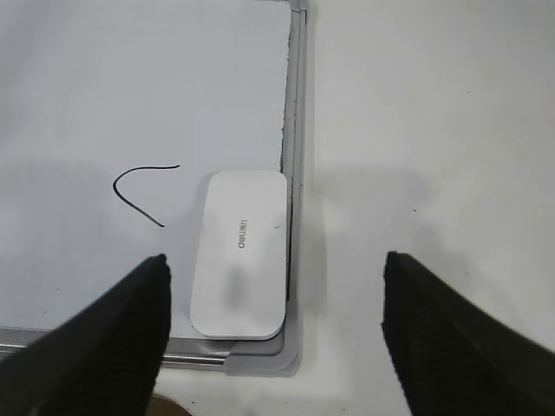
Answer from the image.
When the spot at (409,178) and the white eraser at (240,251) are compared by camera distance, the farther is the spot at (409,178).
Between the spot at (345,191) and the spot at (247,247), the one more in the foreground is the spot at (247,247).
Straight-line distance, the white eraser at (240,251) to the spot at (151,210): 9.6 cm.
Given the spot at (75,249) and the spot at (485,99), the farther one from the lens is the spot at (485,99).
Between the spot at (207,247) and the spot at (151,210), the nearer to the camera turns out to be the spot at (207,247).
